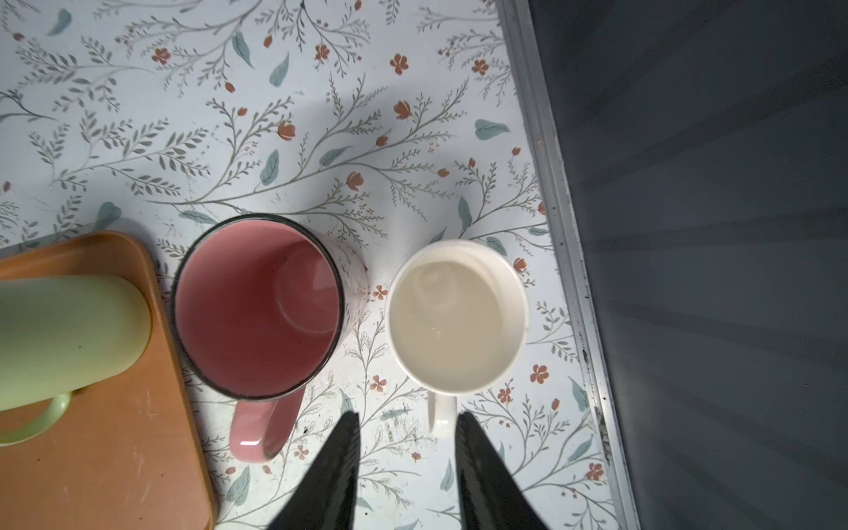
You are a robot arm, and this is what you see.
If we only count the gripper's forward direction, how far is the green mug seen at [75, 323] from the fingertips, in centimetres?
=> 9.7 cm or so.
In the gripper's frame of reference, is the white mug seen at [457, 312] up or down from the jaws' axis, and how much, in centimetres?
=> For the arm to point straight at the white mug seen at [457, 312], its up/down shift in gripper coordinates is 5.9 cm down.
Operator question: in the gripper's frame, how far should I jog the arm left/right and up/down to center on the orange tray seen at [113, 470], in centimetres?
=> It's 25.4 cm to the left and 17.3 cm down.
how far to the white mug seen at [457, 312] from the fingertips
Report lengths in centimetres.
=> It measures 15.9 cm.
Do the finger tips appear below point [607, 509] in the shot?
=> No.
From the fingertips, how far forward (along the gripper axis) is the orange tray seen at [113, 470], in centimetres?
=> Approx. 8.6 cm.
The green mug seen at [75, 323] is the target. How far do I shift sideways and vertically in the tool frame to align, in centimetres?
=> In the gripper's frame, pointing the fingers straight at the green mug seen at [75, 323] calls for a shift of 22.9 cm to the left and 3.7 cm down.
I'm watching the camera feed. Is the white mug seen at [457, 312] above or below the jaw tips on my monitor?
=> In the photo, the white mug seen at [457, 312] is above the jaw tips.
